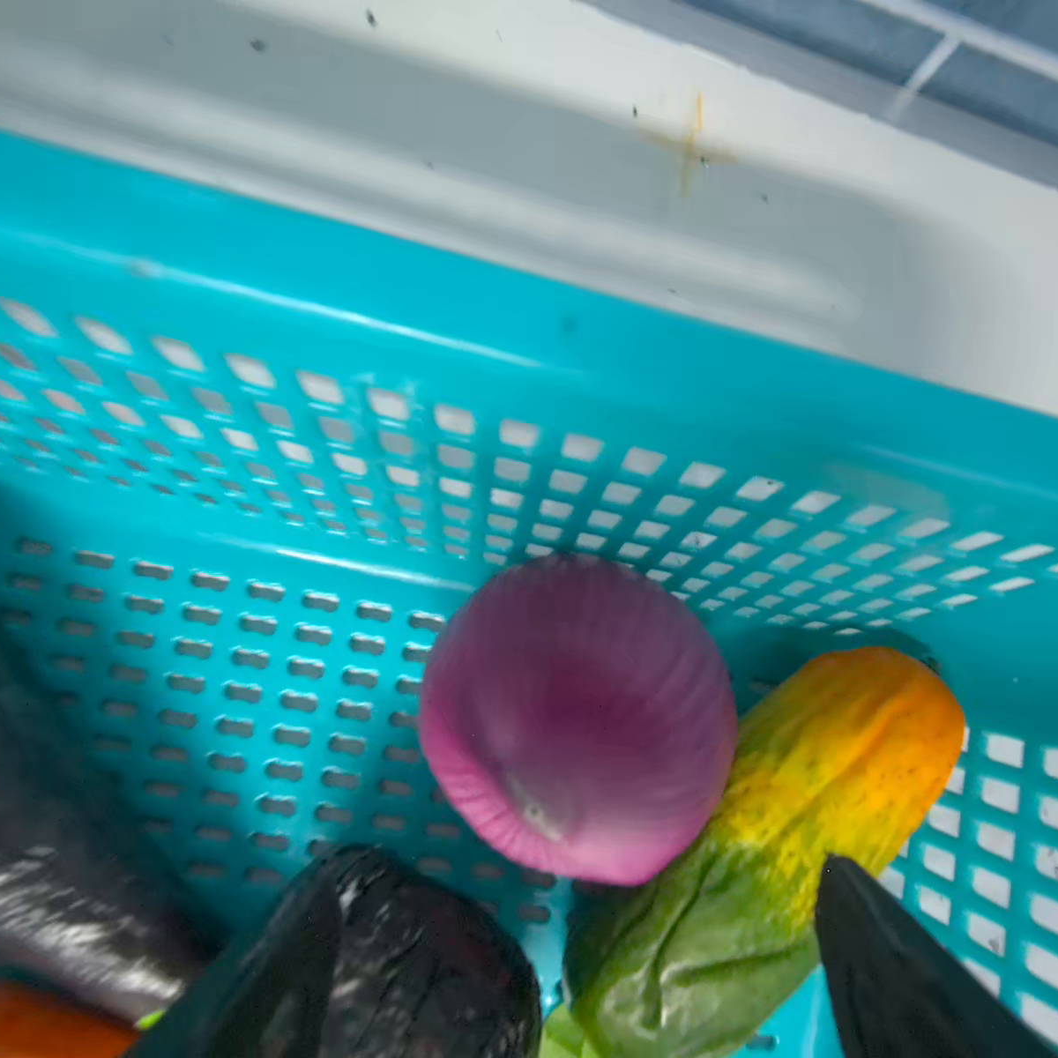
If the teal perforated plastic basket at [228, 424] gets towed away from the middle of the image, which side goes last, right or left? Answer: right
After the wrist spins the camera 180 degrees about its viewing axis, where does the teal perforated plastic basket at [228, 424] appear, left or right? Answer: right
